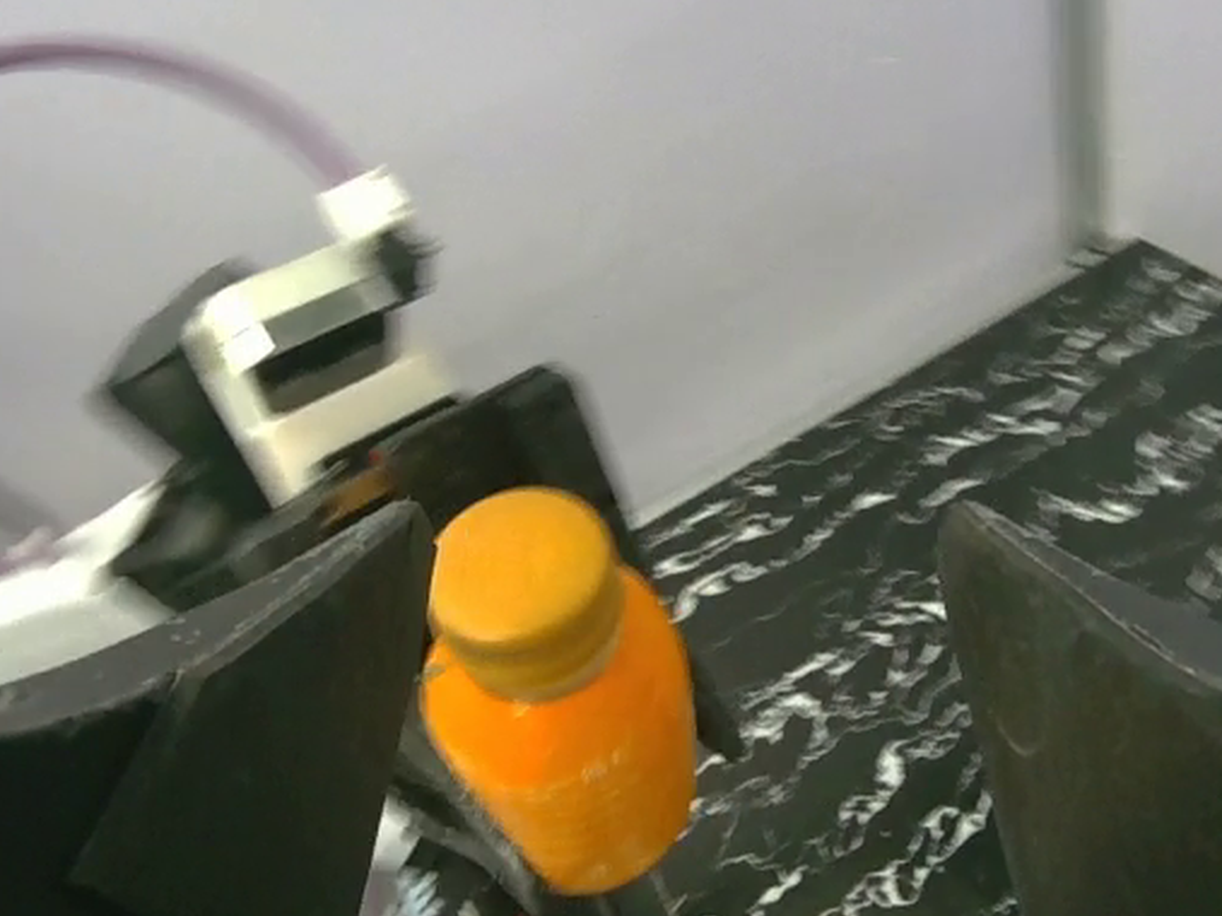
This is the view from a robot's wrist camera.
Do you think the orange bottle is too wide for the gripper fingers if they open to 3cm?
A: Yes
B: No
A
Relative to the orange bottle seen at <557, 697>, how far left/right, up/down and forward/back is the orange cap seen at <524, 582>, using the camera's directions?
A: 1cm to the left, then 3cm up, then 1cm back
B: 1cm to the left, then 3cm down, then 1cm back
A
